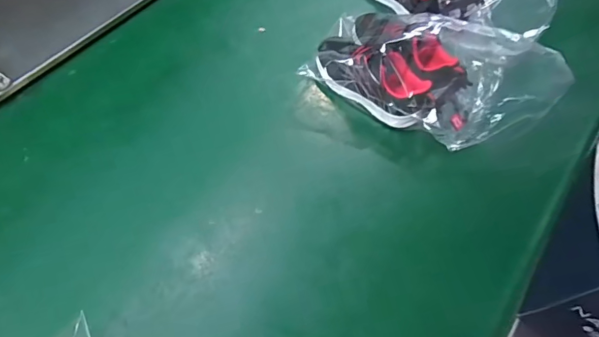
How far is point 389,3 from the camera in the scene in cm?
78.9

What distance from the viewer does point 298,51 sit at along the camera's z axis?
707 mm

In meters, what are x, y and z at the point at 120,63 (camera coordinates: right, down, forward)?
(-0.322, -0.190, 0.645)

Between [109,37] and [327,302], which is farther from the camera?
[109,37]

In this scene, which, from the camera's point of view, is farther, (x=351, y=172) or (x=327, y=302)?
(x=351, y=172)

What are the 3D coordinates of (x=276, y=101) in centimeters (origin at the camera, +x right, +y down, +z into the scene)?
(-4.1, -11.2, 64.6)

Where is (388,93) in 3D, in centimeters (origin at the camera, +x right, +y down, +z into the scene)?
(13.1, -11.4, 60.9)

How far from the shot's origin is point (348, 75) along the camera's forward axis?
24.62 inches

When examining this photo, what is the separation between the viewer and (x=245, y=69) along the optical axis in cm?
68.1

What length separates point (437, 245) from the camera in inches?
22.75

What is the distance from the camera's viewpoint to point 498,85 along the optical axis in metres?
0.69

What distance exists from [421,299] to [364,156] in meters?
0.22

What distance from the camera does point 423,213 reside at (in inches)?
23.28

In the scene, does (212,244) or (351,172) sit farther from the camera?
(351,172)

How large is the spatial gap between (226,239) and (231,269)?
0.04m

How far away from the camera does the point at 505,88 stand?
0.67m

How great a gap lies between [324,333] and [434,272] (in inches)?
7.14

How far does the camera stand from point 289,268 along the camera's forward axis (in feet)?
1.67

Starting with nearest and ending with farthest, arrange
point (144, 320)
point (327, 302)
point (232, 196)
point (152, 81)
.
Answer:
point (144, 320), point (327, 302), point (232, 196), point (152, 81)

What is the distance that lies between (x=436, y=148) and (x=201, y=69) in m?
0.41

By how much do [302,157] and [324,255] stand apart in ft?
0.50

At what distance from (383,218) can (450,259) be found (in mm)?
108

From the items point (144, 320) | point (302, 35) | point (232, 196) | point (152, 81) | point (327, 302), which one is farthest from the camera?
point (302, 35)
